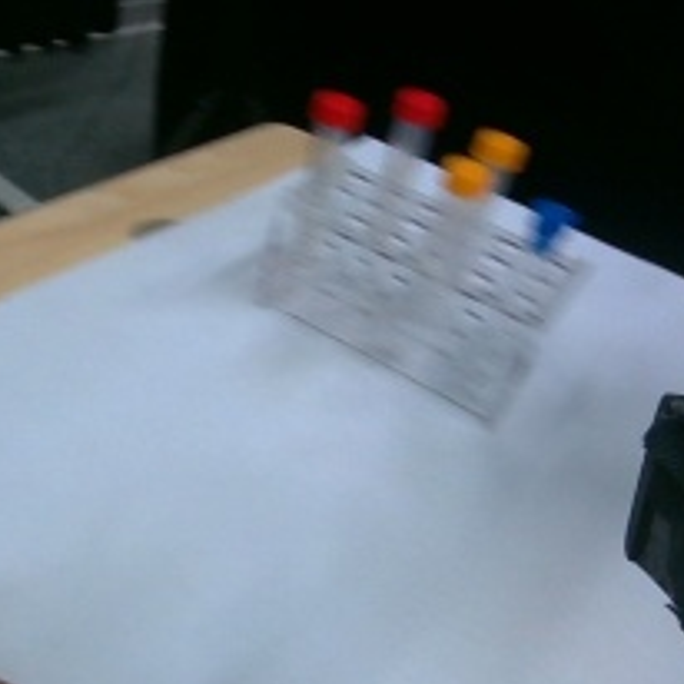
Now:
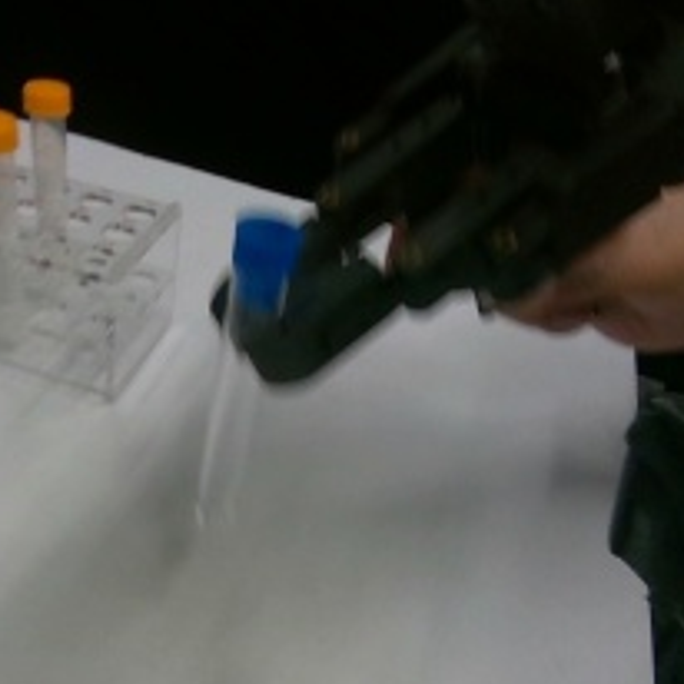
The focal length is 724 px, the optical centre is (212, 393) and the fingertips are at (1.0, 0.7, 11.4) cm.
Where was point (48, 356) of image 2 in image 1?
[441, 375]
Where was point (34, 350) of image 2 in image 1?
[429, 366]
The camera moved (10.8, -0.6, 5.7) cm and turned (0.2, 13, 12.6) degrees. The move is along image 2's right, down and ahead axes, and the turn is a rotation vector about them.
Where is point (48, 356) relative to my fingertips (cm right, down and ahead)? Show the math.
Same point in image 1: (441, 375)
Lens distortion: small
Corrected for the turn = (441, 375) rotated by (-0.2, -13, -12.6) degrees = (262, 348)
Parallax in x = 262 − 48 = 214 px
Pixels from centre = 262 − 212 = 50 px
Depth = (focal length × move right − pixels from centre × move ahead) ÷ parallax = (724 × 10.8 − 50 × 5.7) ÷ 214 = (7819.2 − 285) ÷ 214 = 7534.2 ÷ 214 = 35.2 cm
Right of the camera = (x − centre x) × depth ÷ focal length = (48 − 212) × 35.2 ÷ 724 = -8.0 cm
Down from the camera = (y − centre y) × depth ÷ focal length = (356 − 393) × 35.2 ÷ 724 = -1.8 cm
From the fingertips = (right, down, depth) − fingertips = (-8.0, -1.8, 35.2) − (1.0, 0.7, 11.4) = (-9.0, -2.5, 23.8) cm
Between the fingers? no
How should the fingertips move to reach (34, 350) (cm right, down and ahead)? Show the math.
Same point in image 1: (429, 366)
Lens distortion: small
Corrected for the turn = (429, 366) rotated by (-0.2, -13, -12.6) degrees = (250, 342)
Parallax in x = 250 − 34 = 216 px
Pixels from centre = 250 − 212 = 38 px
Depth = (focal length × move right − pixels from centre × move ahead) ÷ parallax = (724 × 10.8 − 38 × 5.7) ÷ 216 = (7819.2 − 216.6) ÷ 216 = 7602.6 ÷ 216 = 35.2 cm
Right of the camera = (x − centre x) × depth ÷ focal length = (34 − 212) × 35.2 ÷ 724 = -8.7 cm
Down from the camera = (y − centre y) × depth ÷ focal length = (350 − 393) × 35.2 ÷ 724 = -2.1 cm
From the fingertips = (right, down, depth) − fingertips = (-8.7, -2.1, 35.2) − (1.0, 0.7, 11.4) = (-9.7, -2.8, 23.8) cm
Between the fingers? no
